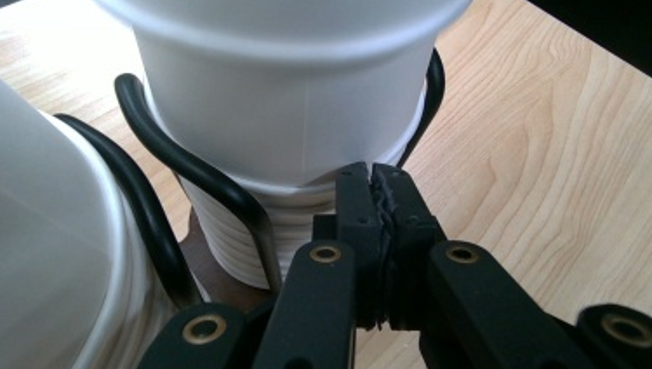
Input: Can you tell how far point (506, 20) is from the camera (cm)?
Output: Around 35.7 cm.
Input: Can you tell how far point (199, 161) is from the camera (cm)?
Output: Around 9.8 cm.
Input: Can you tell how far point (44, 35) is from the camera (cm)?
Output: Around 28.5 cm.
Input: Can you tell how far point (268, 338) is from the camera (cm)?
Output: Around 5.3 cm.
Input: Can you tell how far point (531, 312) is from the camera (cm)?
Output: Around 5.6 cm.
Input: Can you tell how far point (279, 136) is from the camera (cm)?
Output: Around 9.2 cm.
